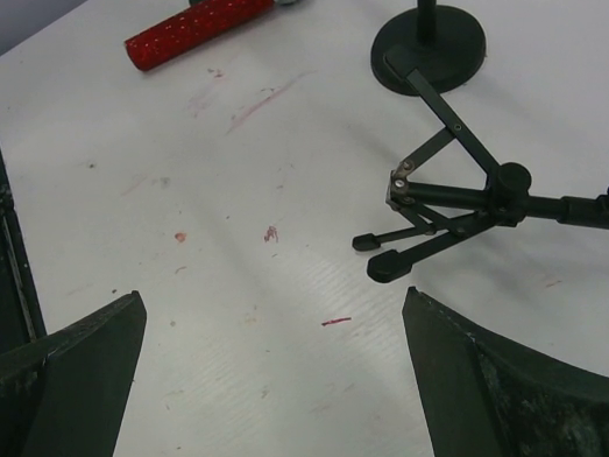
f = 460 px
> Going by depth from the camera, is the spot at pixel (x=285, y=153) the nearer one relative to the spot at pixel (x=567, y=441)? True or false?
false
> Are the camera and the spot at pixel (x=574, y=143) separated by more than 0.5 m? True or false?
false
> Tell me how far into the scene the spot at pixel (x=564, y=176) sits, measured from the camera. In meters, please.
Measured from the camera, the spot at pixel (x=564, y=176) is 0.372 m away.
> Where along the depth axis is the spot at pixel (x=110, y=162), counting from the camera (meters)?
The spot at pixel (x=110, y=162) has a depth from the camera of 0.513 m.
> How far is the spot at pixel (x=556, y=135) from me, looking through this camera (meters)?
The estimated depth of the spot at pixel (x=556, y=135) from the camera is 0.391 m.
